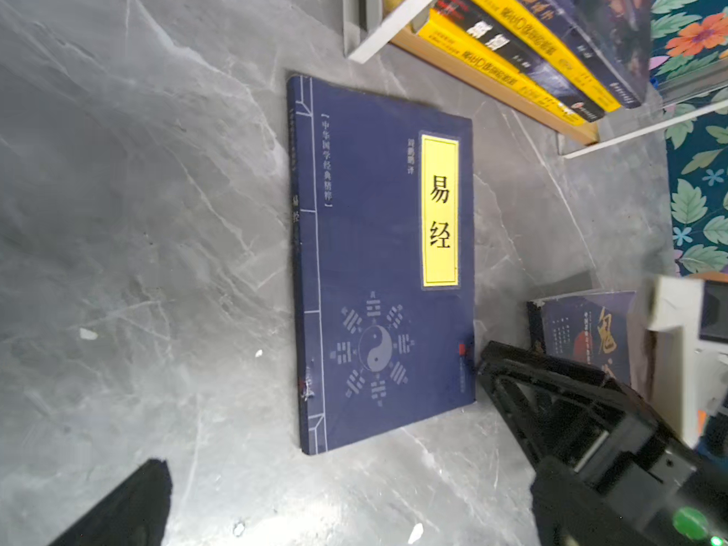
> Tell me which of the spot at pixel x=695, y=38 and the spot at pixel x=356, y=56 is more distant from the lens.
the spot at pixel x=695, y=38
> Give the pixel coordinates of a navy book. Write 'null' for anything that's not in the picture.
x=378, y=277
